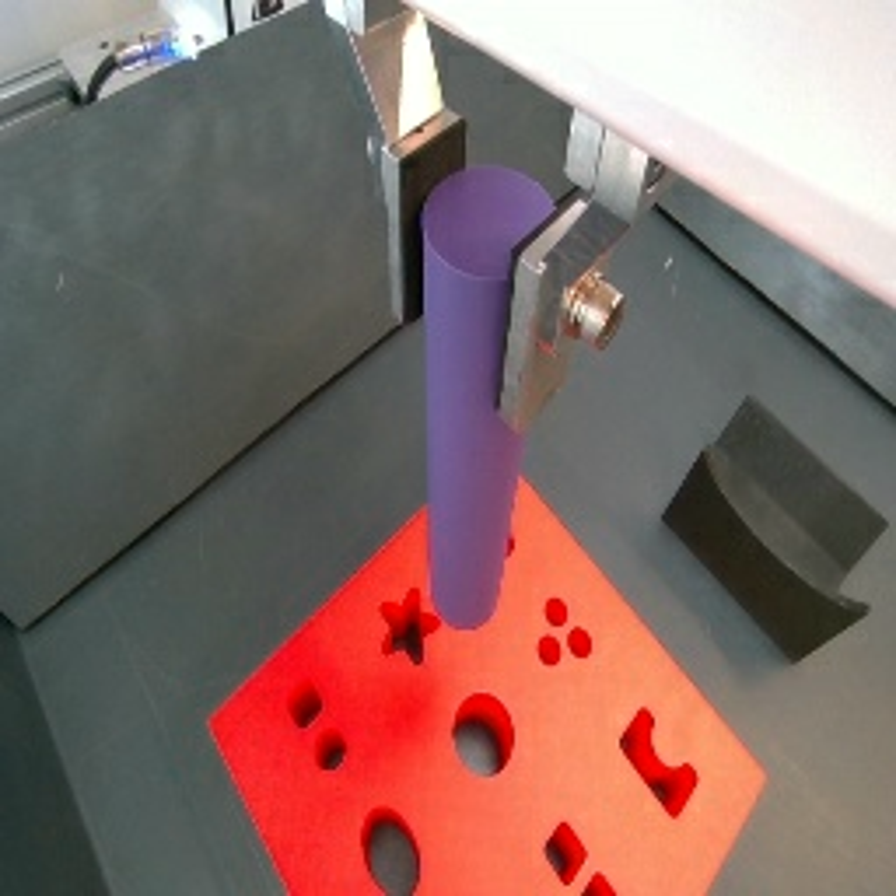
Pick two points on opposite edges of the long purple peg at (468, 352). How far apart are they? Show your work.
True size ~ 14.9 cm
Edge pixels: (434, 603), (494, 167)
Apparent size = sqrt((494 - 434)**2 + (603 - 167)**2) = 440 px
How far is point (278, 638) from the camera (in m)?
0.380
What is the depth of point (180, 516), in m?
0.417
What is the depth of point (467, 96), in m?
0.496
